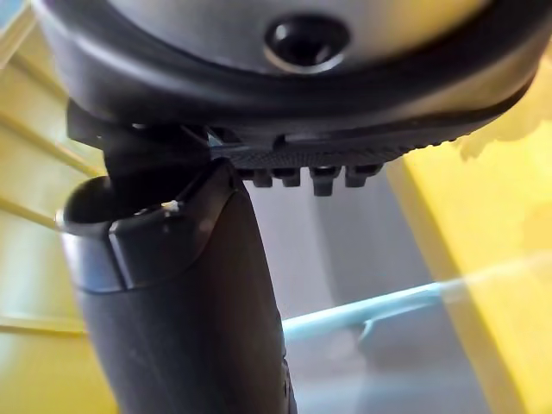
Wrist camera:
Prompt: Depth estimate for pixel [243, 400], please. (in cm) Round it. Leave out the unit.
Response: 7

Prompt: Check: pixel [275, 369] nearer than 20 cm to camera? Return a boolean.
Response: True

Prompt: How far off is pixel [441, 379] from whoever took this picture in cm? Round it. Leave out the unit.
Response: 18

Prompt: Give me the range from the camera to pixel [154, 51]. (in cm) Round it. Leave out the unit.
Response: 5

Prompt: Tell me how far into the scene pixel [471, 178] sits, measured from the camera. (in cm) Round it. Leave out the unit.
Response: 17

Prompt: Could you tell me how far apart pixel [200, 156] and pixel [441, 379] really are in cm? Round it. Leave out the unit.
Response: 22

